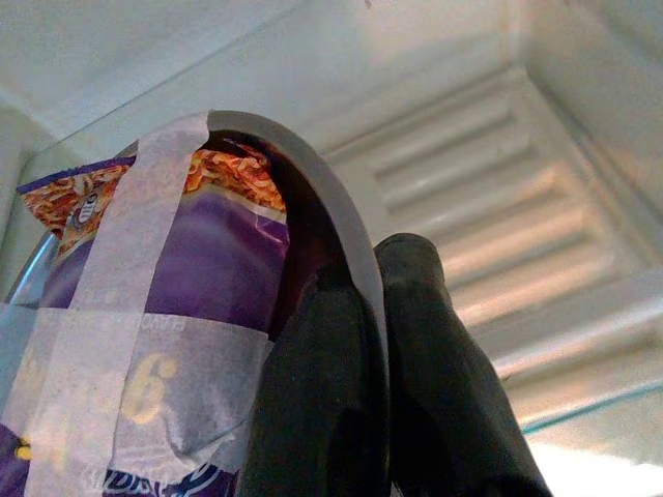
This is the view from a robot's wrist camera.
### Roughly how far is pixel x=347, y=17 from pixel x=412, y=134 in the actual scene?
3.9 in

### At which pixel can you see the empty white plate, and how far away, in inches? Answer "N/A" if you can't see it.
N/A

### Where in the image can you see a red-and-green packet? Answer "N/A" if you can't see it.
N/A

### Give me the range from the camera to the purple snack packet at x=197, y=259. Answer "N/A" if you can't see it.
4.0 in

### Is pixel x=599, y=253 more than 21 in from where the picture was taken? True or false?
false

